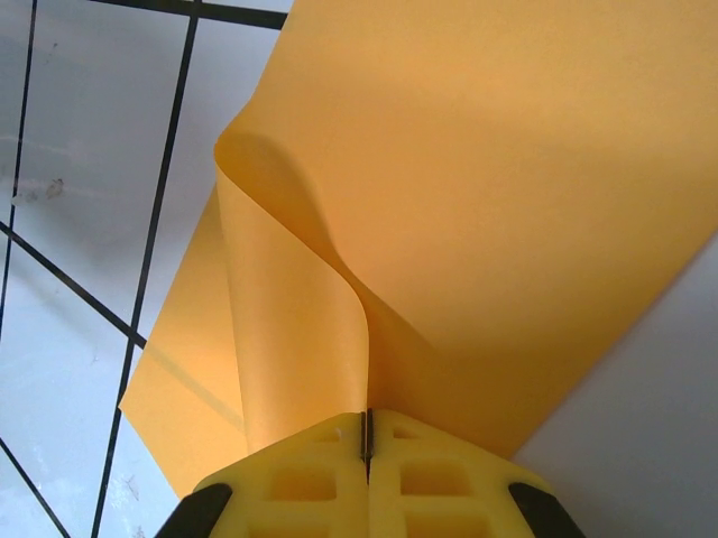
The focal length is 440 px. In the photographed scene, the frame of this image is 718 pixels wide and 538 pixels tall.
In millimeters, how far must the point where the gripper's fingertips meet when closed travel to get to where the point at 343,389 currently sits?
11

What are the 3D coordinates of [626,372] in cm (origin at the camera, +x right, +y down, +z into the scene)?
(4.3, 1.6, 7.0)

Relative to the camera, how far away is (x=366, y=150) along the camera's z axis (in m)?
0.093

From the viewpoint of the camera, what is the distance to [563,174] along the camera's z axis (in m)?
0.073

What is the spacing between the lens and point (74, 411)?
6.66 inches

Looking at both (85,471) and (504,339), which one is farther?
(85,471)

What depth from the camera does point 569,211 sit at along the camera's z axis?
73mm

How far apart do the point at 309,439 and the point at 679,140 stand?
7.5cm

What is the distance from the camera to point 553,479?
0.252 ft

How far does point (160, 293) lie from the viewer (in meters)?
0.135

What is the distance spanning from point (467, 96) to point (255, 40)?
0.059 metres

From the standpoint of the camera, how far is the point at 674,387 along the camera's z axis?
0.219 ft

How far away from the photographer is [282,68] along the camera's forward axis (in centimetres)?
10.5

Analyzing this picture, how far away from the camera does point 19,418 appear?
0.197 metres

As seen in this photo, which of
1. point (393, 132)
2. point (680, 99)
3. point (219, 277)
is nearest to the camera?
point (680, 99)

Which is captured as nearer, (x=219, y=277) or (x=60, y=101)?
(x=219, y=277)

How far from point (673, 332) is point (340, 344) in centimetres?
6.0

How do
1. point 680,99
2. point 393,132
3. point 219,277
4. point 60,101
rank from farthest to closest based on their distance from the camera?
point 60,101
point 219,277
point 393,132
point 680,99

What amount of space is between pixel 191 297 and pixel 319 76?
0.071 m

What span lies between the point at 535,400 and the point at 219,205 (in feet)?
0.281

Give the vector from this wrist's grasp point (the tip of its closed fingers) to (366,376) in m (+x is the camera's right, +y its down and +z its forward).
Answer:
(0.000, -0.013, 0.000)

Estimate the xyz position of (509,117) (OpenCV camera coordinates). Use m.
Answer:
(0.027, -0.028, 0.078)

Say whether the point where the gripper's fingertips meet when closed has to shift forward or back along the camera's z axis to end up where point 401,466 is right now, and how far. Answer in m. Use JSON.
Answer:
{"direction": "back", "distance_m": 0.024}

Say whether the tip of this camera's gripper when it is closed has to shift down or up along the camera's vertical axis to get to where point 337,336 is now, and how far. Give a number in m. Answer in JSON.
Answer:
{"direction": "up", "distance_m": 0.021}

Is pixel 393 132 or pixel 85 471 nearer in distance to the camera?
pixel 393 132

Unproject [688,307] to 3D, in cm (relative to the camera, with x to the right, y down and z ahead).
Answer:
(4.9, 0.5, 6.5)

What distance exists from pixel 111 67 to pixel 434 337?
13.7 cm
